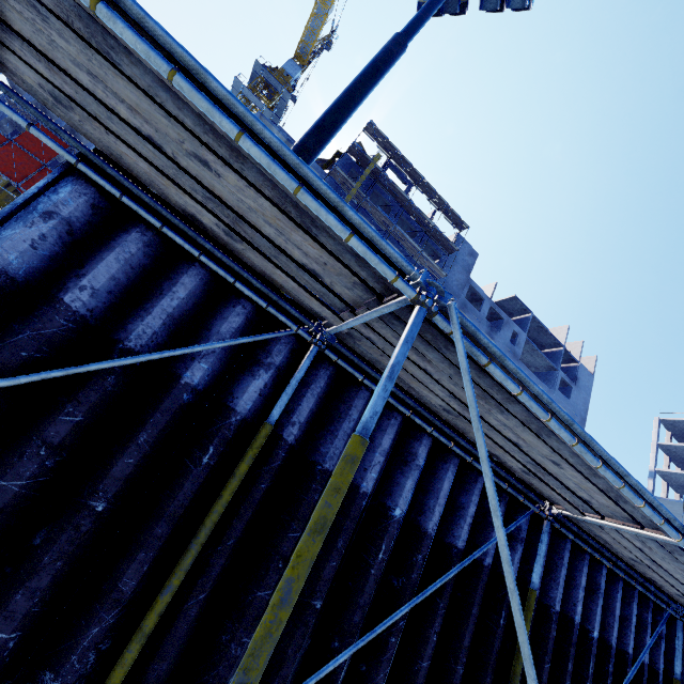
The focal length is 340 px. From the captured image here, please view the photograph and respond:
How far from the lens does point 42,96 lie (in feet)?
7.79

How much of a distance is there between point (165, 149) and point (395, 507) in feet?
12.2

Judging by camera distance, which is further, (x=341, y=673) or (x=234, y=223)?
(x=341, y=673)

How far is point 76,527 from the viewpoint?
234 centimetres

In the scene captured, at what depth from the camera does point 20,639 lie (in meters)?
2.18

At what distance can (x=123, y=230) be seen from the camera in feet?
9.32

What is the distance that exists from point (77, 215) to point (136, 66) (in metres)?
1.40

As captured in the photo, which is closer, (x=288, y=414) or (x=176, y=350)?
(x=176, y=350)

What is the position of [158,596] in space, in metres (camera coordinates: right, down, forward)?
(-1.29, 1.79, 2.40)

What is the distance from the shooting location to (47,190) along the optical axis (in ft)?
8.81

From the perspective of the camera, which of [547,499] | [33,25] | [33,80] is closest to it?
[33,25]

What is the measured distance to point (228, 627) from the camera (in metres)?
2.73

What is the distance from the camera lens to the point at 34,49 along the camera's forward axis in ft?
6.65

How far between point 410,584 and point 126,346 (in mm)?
3533

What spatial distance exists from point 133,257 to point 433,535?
13.2 feet

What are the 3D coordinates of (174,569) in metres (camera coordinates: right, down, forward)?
(-1.21, 1.64, 2.48)

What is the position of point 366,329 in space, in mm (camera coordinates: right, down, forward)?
(206, -105, 2936)

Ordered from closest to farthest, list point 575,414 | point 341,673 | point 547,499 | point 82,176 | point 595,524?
1. point 82,176
2. point 341,673
3. point 595,524
4. point 547,499
5. point 575,414

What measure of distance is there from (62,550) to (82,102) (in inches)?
116

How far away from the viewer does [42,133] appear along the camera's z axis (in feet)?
8.19

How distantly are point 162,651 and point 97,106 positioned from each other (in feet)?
12.3

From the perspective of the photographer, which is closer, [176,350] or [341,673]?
[176,350]

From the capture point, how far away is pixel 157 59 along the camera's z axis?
1.48 meters
